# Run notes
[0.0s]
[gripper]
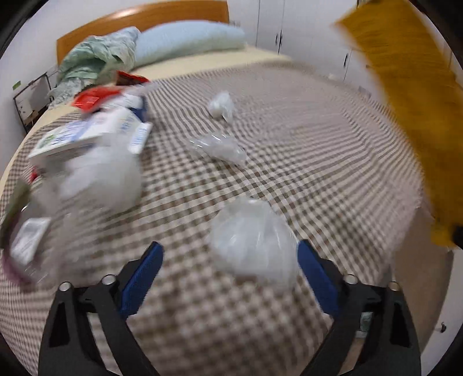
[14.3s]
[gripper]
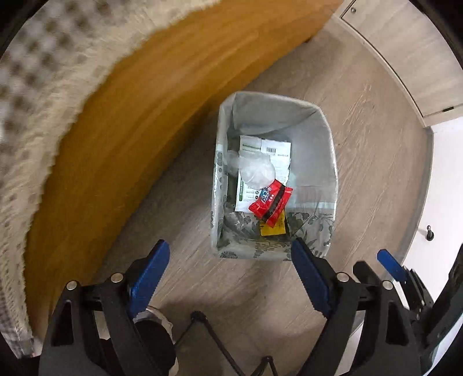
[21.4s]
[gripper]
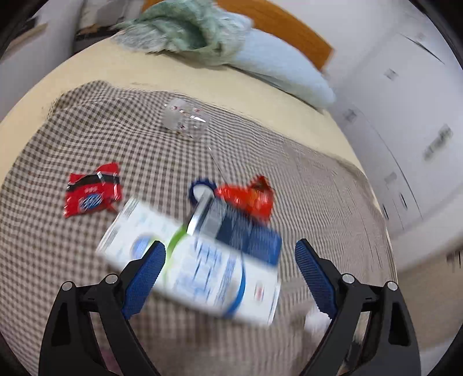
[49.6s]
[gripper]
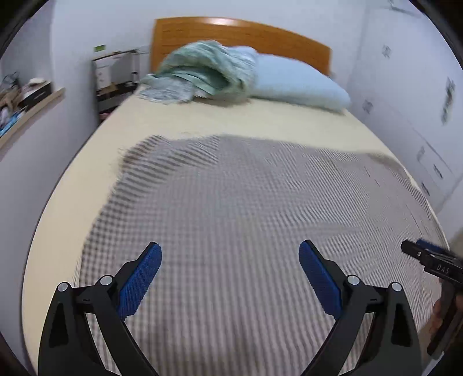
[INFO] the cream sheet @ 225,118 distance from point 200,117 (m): 0.099
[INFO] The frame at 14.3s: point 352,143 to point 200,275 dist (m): 0.409
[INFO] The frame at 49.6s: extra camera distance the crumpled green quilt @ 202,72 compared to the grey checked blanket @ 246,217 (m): 0.317
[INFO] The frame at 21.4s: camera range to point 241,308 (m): 0.155
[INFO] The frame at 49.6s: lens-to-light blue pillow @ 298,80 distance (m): 0.893
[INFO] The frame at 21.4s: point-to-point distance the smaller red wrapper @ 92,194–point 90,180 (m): 0.022
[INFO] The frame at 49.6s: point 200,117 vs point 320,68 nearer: point 200,117
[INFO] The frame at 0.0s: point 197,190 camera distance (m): 0.199
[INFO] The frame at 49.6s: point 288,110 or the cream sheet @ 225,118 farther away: point 288,110
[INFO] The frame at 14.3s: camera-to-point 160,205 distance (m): 0.321
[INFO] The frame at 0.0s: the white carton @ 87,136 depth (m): 0.149
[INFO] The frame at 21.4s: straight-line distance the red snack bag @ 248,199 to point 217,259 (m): 0.097
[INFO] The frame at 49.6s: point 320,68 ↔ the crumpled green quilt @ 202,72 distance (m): 1.451
